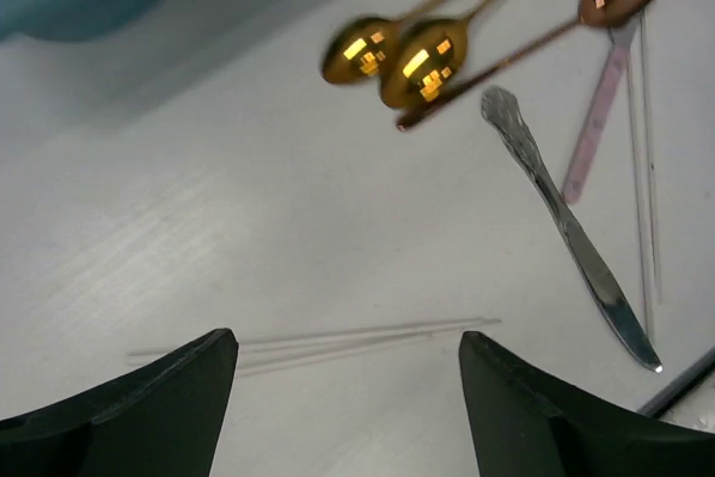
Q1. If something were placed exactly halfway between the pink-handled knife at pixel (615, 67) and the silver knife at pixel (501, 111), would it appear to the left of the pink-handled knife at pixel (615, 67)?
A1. Yes.

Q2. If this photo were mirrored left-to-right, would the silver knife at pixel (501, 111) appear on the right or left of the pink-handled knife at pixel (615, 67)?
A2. Right.

